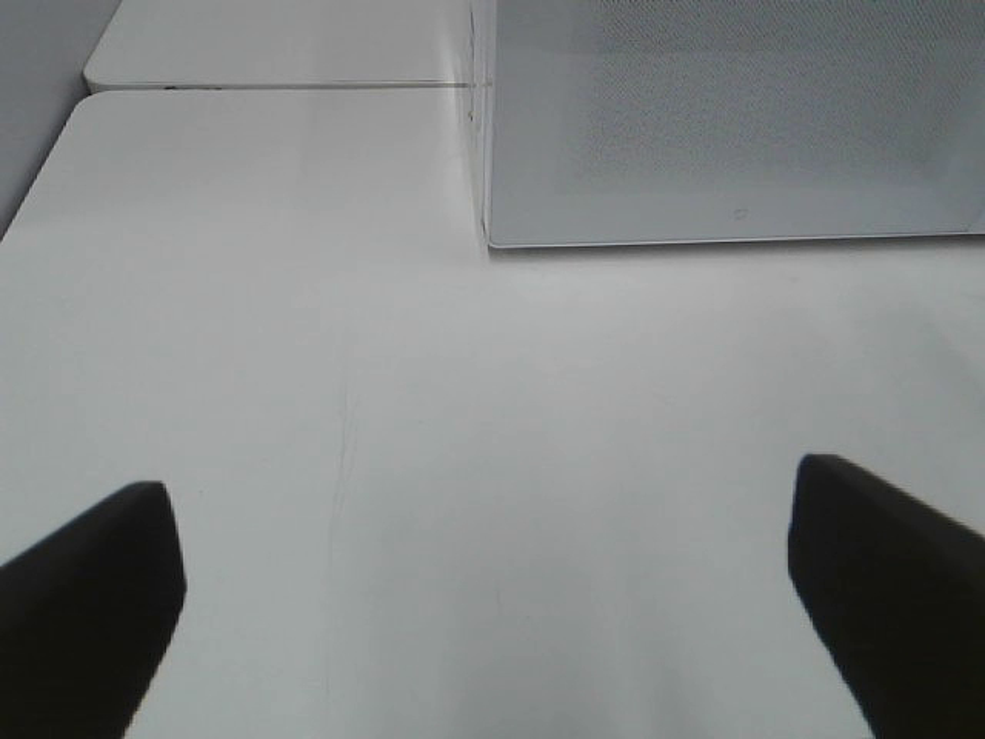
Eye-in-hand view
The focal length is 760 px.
Q1. tcp to the microwave @ (637, 122) along the approach axis, how far
A1. Roughly 37.4 cm ahead of the tips.

Q2. The microwave @ (637, 122) sits on which side of the fingers, left or right?
A2. right

